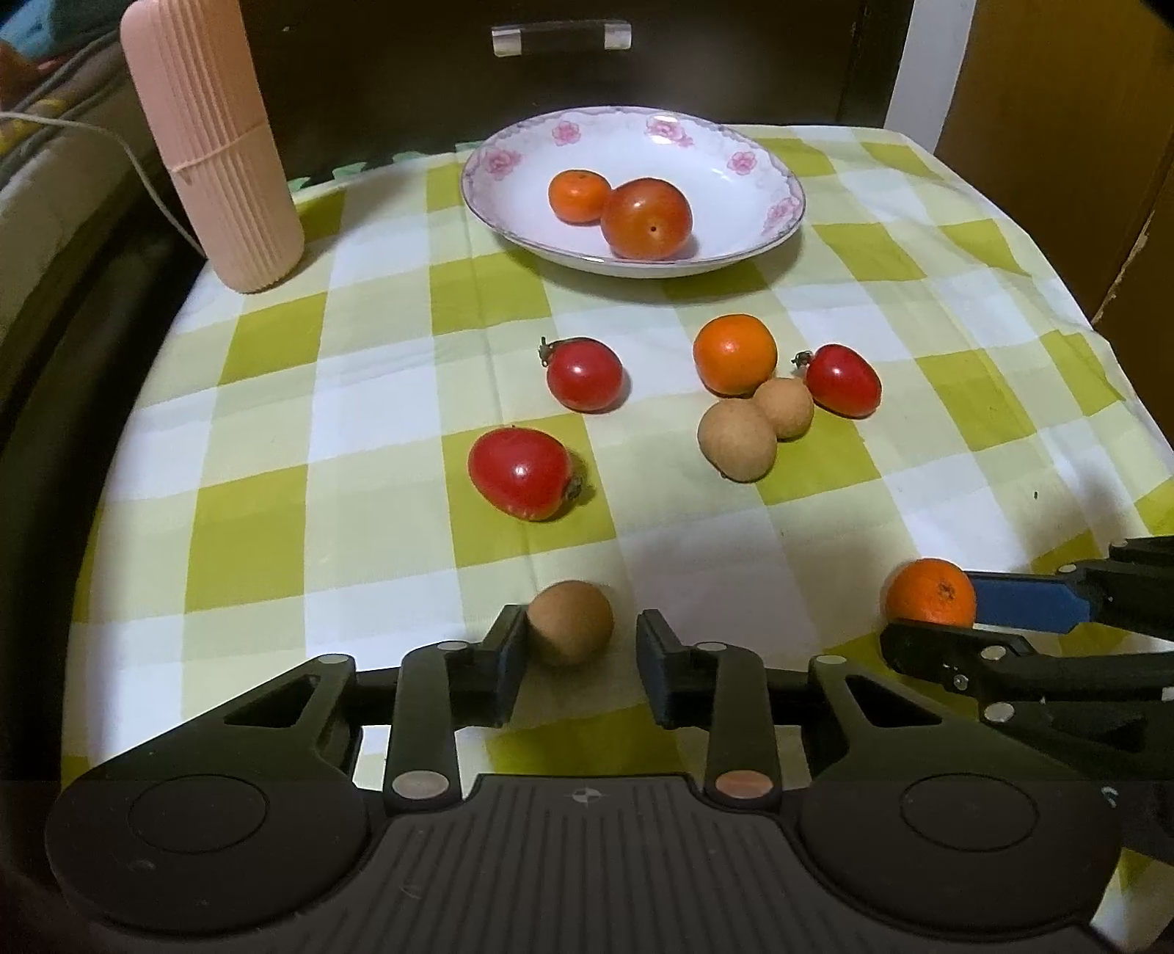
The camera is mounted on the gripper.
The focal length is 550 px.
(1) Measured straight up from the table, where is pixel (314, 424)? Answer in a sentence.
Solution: It's 0.0 cm up.
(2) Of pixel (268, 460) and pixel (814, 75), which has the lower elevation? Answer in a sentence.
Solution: It's pixel (268, 460).
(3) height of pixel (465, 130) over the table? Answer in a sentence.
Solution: It's 1.6 cm up.
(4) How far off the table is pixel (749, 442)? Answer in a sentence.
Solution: Its height is 1.9 cm.
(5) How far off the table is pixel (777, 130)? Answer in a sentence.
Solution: Its height is 1.9 cm.
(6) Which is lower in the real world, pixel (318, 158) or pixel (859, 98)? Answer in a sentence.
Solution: Pixel (318, 158) is lower.
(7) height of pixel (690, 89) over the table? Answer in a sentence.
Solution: It's 4.4 cm up.
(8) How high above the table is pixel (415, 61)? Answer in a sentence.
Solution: Its height is 7.7 cm.
